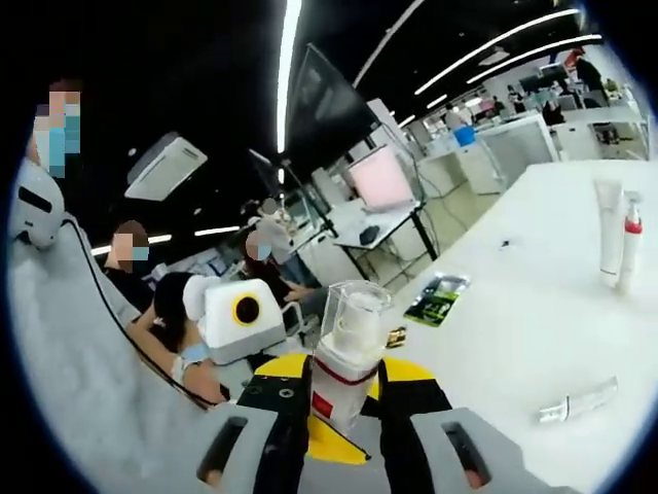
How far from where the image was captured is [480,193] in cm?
257.6

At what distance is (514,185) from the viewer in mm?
661

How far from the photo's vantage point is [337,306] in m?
0.098

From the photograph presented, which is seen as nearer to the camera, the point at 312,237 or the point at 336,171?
the point at 312,237

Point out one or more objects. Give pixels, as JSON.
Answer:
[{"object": "small tube", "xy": [576, 401]}]

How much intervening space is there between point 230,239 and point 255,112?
3.208m

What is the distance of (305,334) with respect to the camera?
1.731 metres

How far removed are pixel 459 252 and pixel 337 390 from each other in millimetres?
576

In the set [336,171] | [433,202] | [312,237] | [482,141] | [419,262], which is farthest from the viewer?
[336,171]

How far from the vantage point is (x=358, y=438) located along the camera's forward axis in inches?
10.28

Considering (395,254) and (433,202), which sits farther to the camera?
(433,202)

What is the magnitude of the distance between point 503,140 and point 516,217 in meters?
0.642

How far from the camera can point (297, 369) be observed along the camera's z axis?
0.084 meters

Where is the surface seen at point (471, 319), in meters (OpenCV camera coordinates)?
(0.242, 0.114, 0.347)

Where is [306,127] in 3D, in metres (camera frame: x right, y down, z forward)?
(-0.164, -0.601, 0.854)

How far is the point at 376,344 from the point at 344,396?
34mm

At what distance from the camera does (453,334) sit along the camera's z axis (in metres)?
0.346

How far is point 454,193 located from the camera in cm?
323.5
